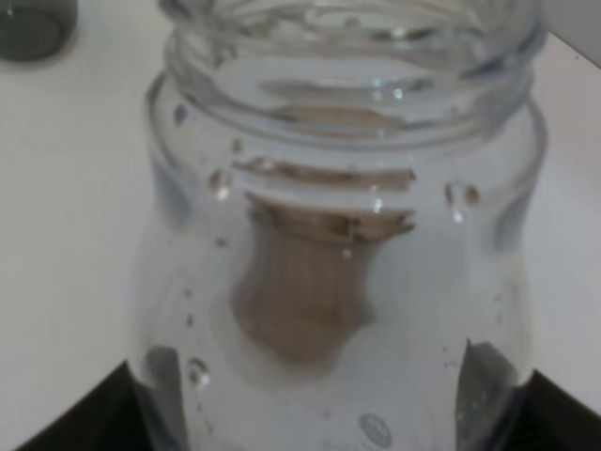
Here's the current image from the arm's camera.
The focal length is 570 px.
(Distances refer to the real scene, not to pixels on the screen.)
Q1. What's the length of the vector from the spot at pixel (x=35, y=38) to the spot at pixel (x=3, y=225)?
A1. 4.6 in

Q2. What's the length of the vector from the spot at pixel (x=81, y=407) to the spot at pixel (x=541, y=427)?
A2. 2.9 in

Q3. What's the length of the vector from the spot at pixel (x=3, y=87) to the spot at pixel (x=22, y=54)?
A3. 0.9 in

